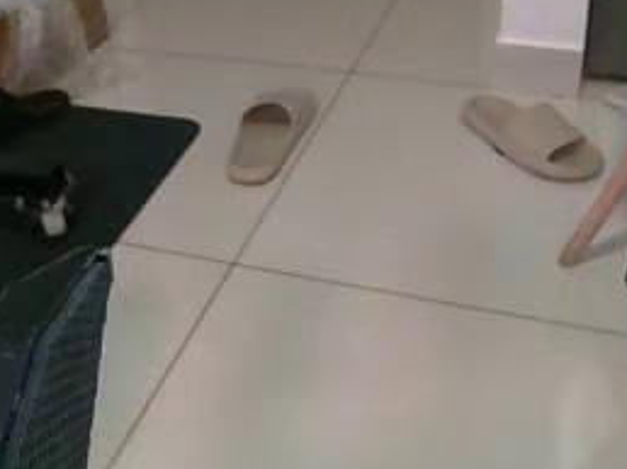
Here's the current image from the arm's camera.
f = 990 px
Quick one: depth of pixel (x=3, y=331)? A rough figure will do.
about 9 centimetres
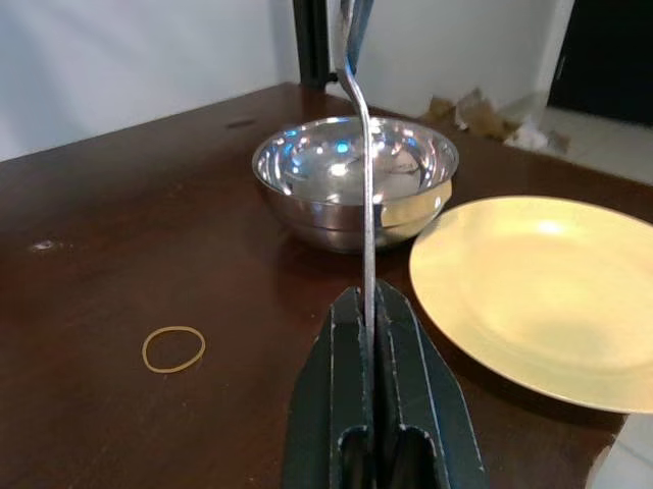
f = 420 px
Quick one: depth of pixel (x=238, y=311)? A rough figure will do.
about 29 centimetres
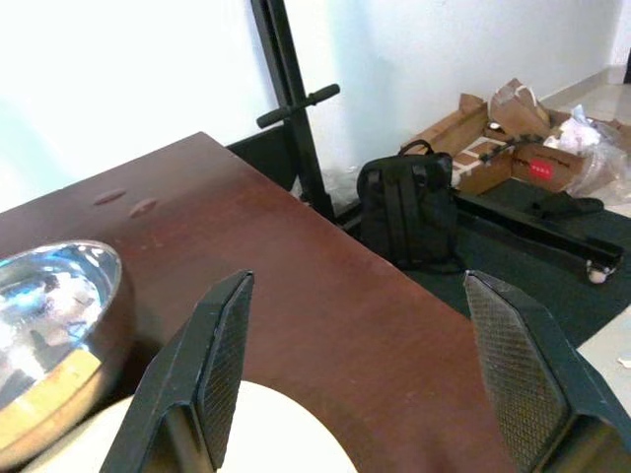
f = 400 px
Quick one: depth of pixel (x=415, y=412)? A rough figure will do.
about 20 centimetres
